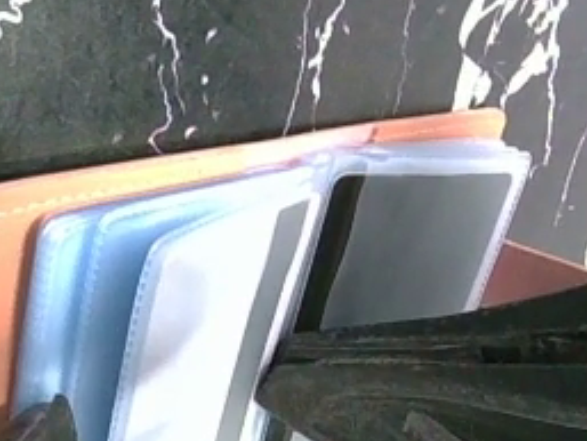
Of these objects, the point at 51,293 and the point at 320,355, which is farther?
the point at 320,355

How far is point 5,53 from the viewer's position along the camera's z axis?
0.397 feet

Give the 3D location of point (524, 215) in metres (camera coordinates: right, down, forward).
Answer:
(0.073, -0.001, 0.291)

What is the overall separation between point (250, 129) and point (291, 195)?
0.047ft

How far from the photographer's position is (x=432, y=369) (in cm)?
18.0

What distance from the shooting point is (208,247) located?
152 millimetres

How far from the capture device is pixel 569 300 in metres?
0.19

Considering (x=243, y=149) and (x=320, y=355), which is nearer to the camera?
(x=243, y=149)

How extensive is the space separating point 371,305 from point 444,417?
36 millimetres

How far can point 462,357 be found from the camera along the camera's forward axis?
18.4 centimetres

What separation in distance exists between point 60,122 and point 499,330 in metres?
0.10

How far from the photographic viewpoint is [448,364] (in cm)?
18.1

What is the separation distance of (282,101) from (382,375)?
0.191 ft

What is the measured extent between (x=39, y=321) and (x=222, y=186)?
0.04 meters

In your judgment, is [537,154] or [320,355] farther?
[537,154]

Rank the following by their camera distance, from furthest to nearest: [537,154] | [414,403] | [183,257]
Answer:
[537,154] > [414,403] > [183,257]

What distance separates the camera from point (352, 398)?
18.4 cm

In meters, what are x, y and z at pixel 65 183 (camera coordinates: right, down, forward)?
(-0.034, -0.005, 0.132)

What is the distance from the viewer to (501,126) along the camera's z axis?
0.801 ft

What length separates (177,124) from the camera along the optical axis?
0.15 meters

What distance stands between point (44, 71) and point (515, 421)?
110mm

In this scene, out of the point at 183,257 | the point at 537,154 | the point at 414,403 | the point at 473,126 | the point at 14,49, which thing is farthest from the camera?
the point at 537,154

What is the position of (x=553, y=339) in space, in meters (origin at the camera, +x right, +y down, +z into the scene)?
(0.052, 0.024, 0.181)
